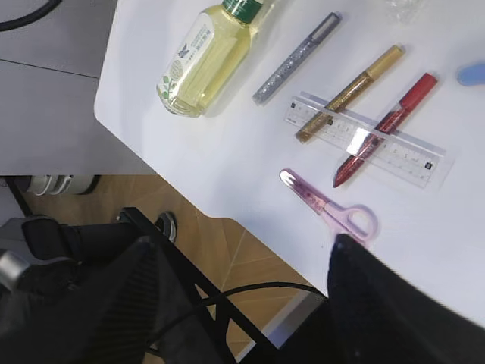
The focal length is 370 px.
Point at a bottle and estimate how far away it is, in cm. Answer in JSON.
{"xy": [216, 45], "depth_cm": 43.5}
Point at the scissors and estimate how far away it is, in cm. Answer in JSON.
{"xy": [337, 216], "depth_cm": 37.7}
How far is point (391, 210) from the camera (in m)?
0.344
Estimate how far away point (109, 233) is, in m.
0.546
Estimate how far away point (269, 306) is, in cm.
132.1
